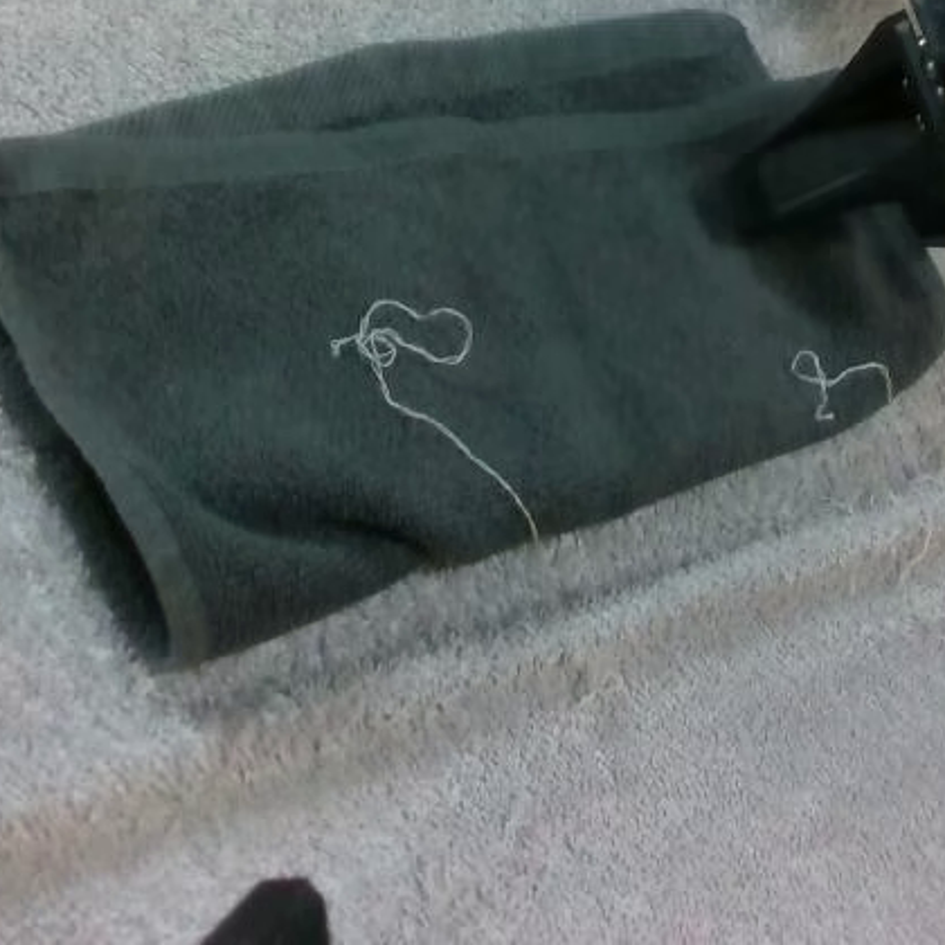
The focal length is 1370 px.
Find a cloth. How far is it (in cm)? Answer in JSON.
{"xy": [500, 219], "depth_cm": 35.7}
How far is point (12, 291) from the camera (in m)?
0.282
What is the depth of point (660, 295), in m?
0.378
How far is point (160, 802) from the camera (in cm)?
26.6
